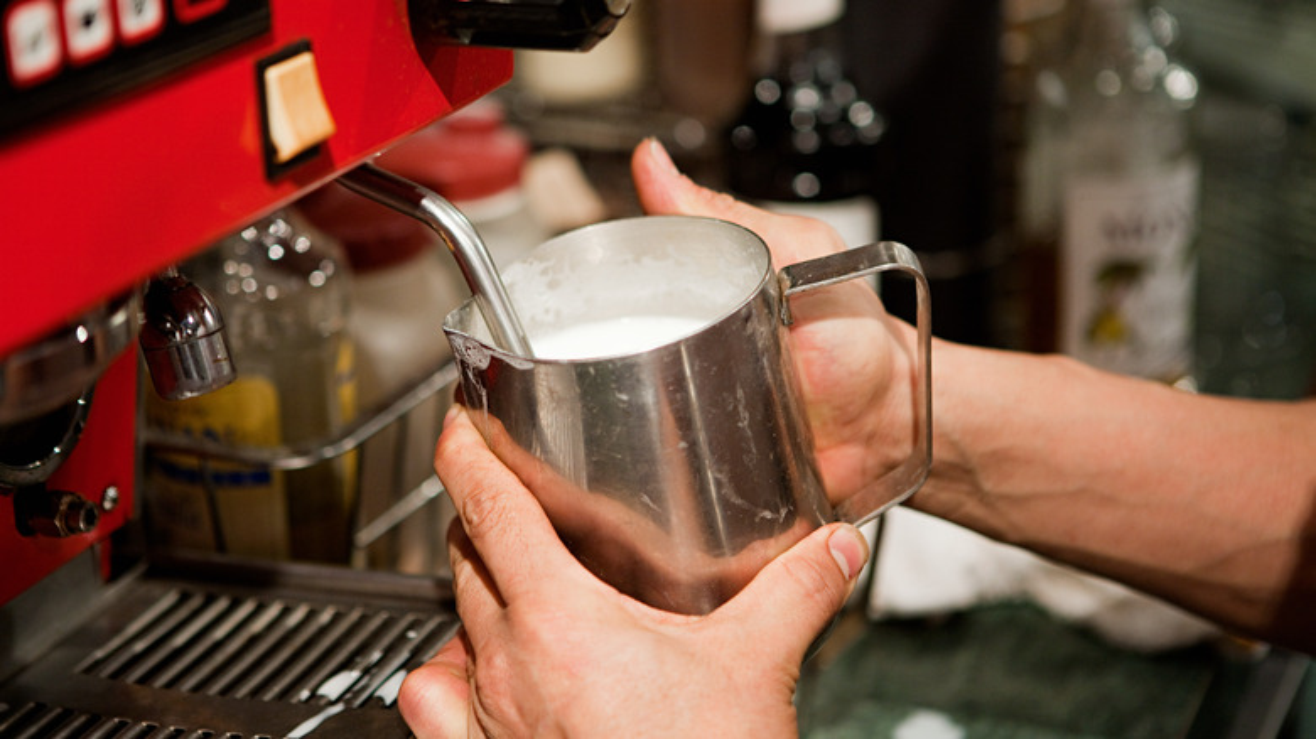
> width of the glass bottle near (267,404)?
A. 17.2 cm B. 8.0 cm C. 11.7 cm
B.
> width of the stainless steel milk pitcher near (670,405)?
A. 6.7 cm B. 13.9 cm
B.
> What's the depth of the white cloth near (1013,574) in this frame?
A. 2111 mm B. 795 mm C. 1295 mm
B.
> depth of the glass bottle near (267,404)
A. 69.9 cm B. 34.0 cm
A.
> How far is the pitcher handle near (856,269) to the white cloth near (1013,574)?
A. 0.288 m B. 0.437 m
A.
